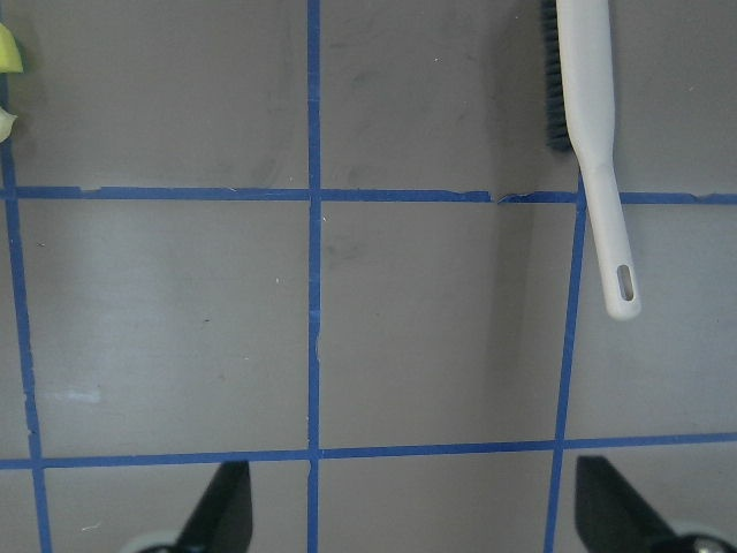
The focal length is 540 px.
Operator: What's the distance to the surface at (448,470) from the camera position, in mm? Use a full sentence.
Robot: The range from the camera to the surface at (448,470) is 514mm.
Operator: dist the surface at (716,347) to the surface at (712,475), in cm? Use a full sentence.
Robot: The distance from the surface at (716,347) to the surface at (712,475) is 14cm.
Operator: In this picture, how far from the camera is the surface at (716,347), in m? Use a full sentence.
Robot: The distance from the camera to the surface at (716,347) is 0.52m.
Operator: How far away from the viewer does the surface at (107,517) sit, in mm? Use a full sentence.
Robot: The distance from the camera to the surface at (107,517) is 488mm.
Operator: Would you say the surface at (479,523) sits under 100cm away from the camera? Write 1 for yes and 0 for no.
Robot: 1
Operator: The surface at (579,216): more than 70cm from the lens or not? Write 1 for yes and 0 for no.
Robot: 0
